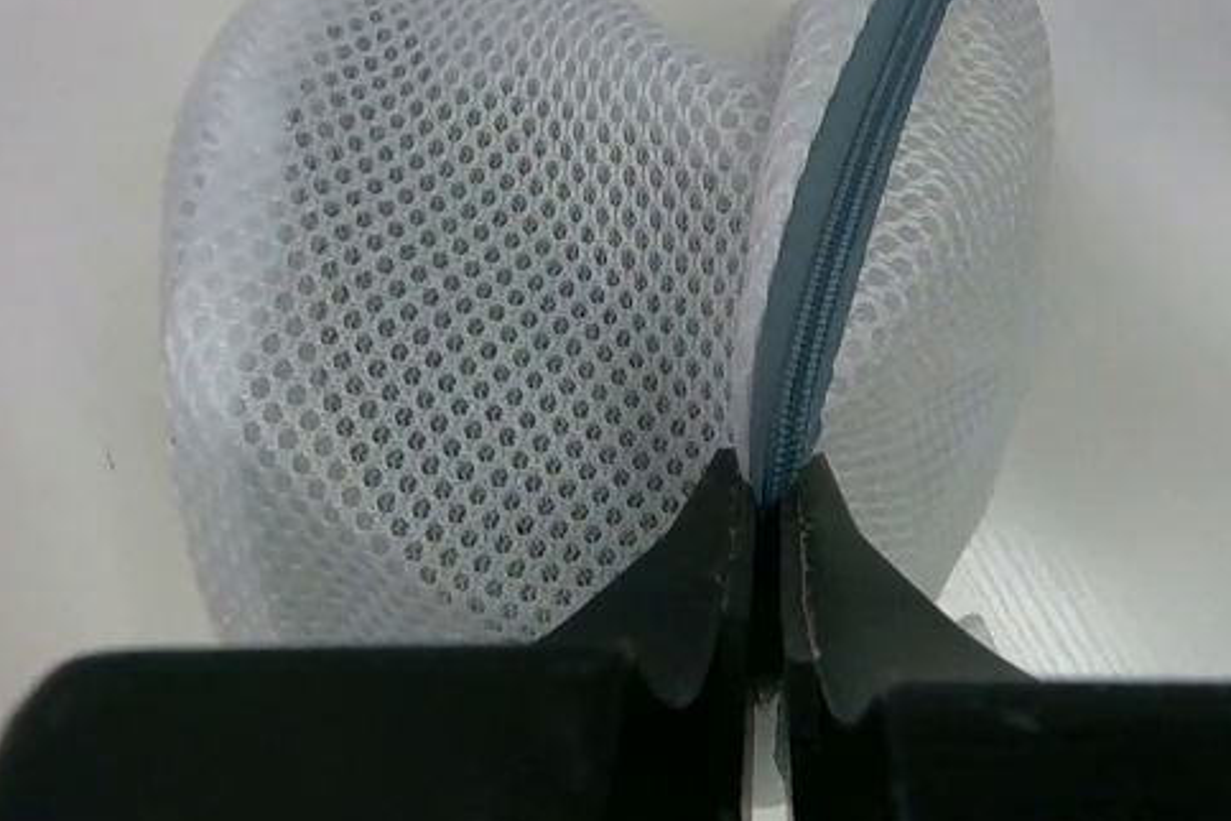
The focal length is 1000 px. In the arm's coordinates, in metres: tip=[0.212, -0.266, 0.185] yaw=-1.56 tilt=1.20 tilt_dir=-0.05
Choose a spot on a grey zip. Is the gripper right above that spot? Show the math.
Grey zip: pixel (827, 233)
Going straight down, the gripper lands at: (768, 476)
Gap right in the picture ≈ 0.006 m
Gap up in the picture ≈ 0.033 m
Picture right, in the arm's axes = (cos(yaw), sin(yaw)) = (cos(-1.56), sin(-1.56)) = (0.011, -1.000)
Picture up, in the arm's axes = (-sin(yaw), cos(yaw)) = (1.000, 0.011)
Move = gap right × picture right + gap up × picture up = 0.006 × (0.011, -1.000) + 0.033 × (1.000, 0.011) = (0.033, -0.006) m
New position = tip + move = (0.212, -0.266) + (0.033, -0.006) = (0.245, -0.272) m
Length of the move = √(0.033² + (-0.006)²) = 0.034 m
Lined up (within 0.02 m)? 0.034 ≥ 0.02, so no
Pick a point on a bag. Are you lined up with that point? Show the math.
Bag: pixel (508, 256)
Going straight down, the gripper lands at: (768, 476)
Gap right in the picture ≈ -0.045 m
Gap up in the picture ≈ 0.044 m
Picture right, in the arm's axes = (cos(yaw), sin(yaw)) = (cos(-1.56), sin(-1.56)) = (0.011, -1.000)
Picture up, in the arm's axes = (-sin(yaw), cos(yaw)) = (1.000, 0.011)
Move = gap right × picture right + gap up × picture up = -0.045 × (0.011, -1.000) + 0.044 × (1.000, 0.011) = (0.044, 0.045) m
New position = tip + move = (0.212, -0.266) + (0.044, 0.045) = (0.256, -0.221) m
Length of the move = √(0.044² + 0.045²) = 0.063 m
Lined up (within 0.02 m)? 0.063 ≥ 0.02, so no
